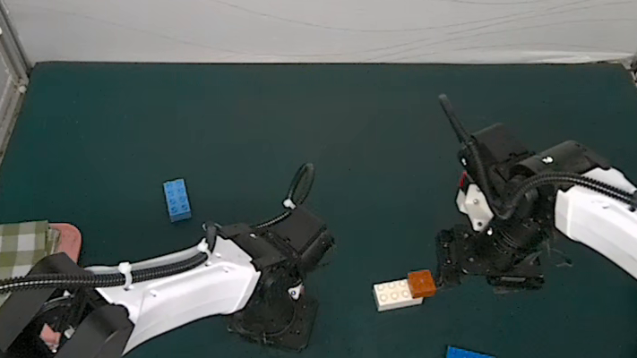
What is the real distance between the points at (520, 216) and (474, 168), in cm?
9.7
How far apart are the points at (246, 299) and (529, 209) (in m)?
0.287
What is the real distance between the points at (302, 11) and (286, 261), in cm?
62.9
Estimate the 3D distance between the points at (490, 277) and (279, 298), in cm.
24.6
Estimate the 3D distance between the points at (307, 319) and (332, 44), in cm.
57.0
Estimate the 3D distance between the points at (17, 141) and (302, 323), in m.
0.634
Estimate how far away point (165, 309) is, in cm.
52.8
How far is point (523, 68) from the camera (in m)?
1.259
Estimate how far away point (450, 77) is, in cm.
126.7
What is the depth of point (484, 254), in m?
0.751
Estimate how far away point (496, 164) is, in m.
0.697
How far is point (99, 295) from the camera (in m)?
0.496
